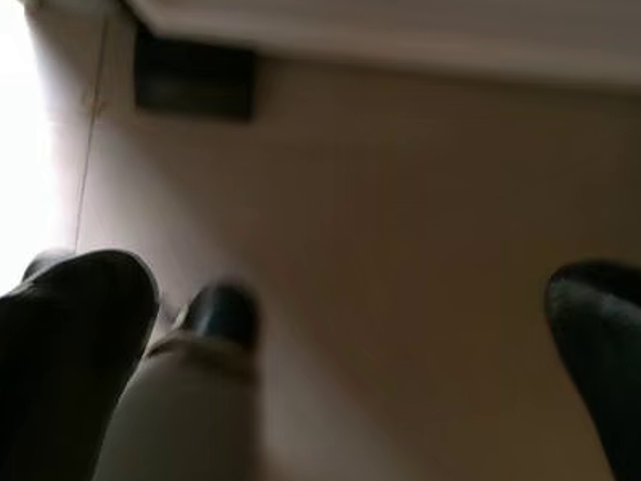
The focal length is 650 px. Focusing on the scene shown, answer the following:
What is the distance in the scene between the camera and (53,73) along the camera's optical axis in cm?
64.6

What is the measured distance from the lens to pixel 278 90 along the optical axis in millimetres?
633

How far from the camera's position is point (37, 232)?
2.132 ft

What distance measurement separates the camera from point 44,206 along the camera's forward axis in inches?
25.56

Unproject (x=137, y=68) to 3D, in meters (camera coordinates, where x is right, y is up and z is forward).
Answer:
(-0.177, 0.165, 0.612)

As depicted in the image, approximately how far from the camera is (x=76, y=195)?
64.7cm

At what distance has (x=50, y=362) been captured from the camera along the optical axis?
7.0 cm

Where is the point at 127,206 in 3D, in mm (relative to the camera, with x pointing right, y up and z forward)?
(-194, 33, 645)

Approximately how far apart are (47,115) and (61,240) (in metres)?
0.130

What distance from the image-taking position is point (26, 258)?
65.3 centimetres

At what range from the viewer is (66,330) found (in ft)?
0.241

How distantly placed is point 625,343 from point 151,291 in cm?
6.9

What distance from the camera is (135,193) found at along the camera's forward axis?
644 mm

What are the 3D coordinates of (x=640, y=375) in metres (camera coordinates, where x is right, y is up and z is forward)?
(0.038, -0.016, 0.079)

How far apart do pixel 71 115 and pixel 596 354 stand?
0.645m
